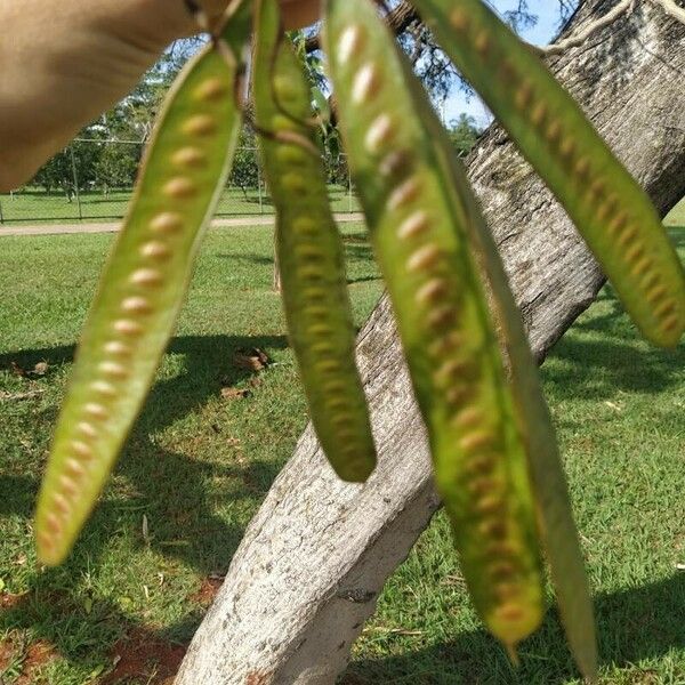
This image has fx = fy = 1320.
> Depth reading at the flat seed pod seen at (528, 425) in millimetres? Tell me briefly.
Close to 299mm.
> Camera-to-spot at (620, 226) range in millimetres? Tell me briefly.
About 356mm from the camera.
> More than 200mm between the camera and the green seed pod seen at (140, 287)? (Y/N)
Y
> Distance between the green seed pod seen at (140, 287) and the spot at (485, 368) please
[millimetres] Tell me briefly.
approx 93mm
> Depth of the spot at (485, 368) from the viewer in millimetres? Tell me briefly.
Estimated at 304mm.
